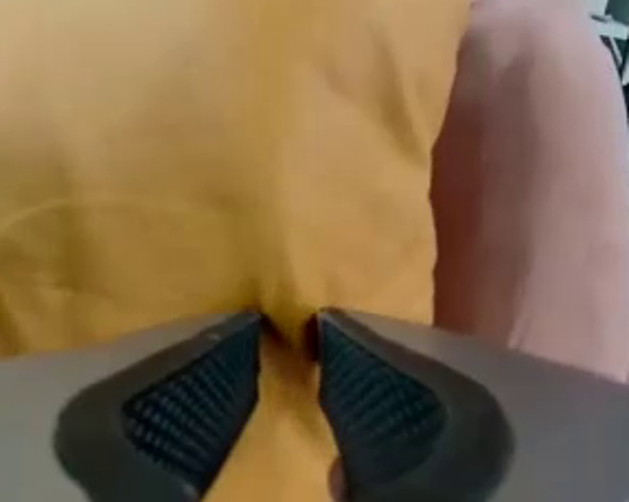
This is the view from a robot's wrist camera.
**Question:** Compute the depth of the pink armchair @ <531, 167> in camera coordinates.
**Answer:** It's 17.3 cm away.

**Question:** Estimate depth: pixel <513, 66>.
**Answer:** Pixel <513, 66> sits about 17.0 cm away.

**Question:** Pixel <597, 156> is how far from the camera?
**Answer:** About 15.7 cm from the camera.

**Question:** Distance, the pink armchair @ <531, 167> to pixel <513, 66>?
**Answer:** About 6.6 cm, straight-line.

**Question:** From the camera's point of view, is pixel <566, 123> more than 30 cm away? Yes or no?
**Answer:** no

